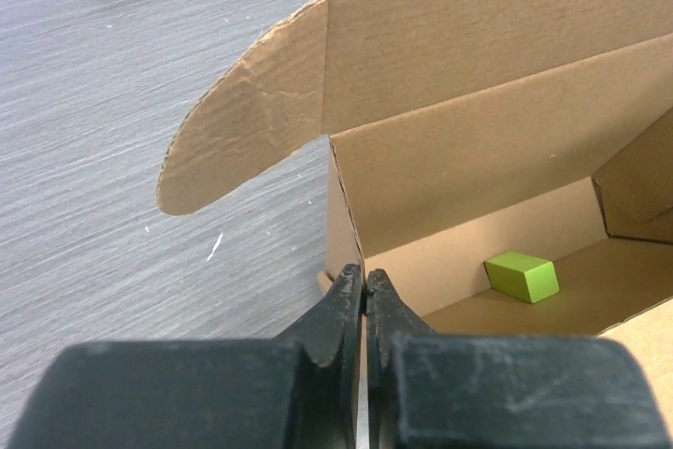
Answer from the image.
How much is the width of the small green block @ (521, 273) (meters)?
0.032 meters
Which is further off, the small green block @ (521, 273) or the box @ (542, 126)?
The small green block
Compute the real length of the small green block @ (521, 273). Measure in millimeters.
53 millimeters
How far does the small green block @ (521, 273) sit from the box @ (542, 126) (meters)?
0.110 meters
